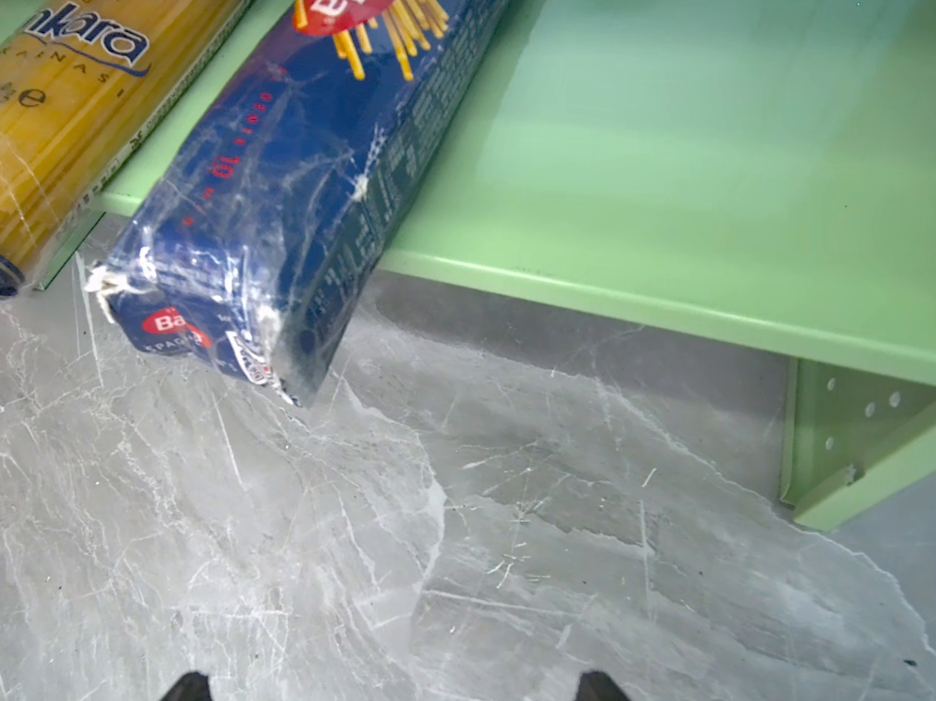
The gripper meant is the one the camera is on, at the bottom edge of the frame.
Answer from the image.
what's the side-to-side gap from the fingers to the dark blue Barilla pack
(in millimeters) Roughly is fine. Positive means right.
-26
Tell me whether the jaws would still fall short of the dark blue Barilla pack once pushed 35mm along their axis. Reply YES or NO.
YES.
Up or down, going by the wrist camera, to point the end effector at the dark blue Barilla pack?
up
